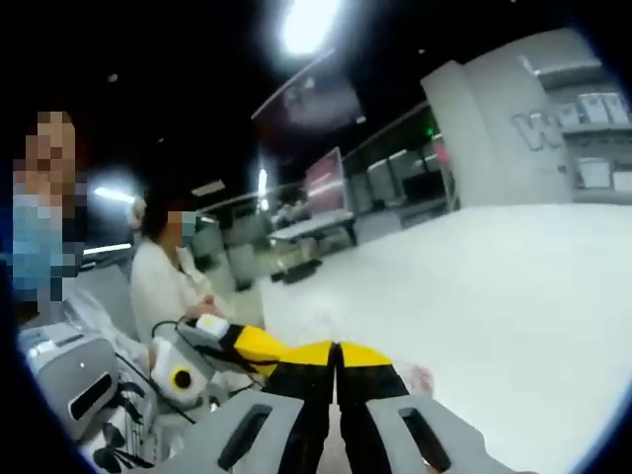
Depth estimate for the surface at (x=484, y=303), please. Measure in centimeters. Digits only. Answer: 22.1
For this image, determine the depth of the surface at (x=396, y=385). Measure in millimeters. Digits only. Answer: 64
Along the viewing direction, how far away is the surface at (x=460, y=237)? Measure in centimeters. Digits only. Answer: 54.9
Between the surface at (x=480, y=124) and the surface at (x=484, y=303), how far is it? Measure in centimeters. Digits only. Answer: 268.7
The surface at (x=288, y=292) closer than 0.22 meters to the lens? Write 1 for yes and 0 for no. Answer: 0
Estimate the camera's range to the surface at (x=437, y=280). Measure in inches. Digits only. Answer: 13.5
